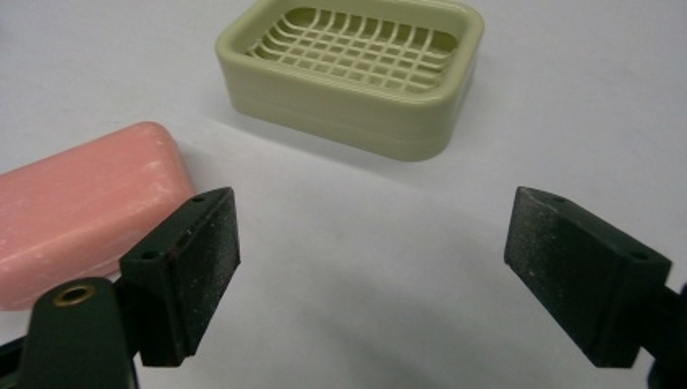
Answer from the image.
Measured from the camera, the soap at pixel (x=81, y=211) is 12.6 cm away.
The dish at pixel (x=352, y=68) appears at a camera distance of 17.9 cm.
In this image, the depth of point (x=493, y=193) is roughly 15.3 cm.
The Euclidean distance from the soap at pixel (x=81, y=211) to the dish at pixel (x=352, y=68) measures 13.2 cm.
The depth of point (x=300, y=362) is 12.0 cm.
The picture puts point (x=132, y=67) at a depth of 22.3 cm.
The distance of point (x=287, y=180) from point (x=493, y=193) is about 9.2 cm.
Judging by eye, point (x=407, y=145) is 15.7 cm from the camera.
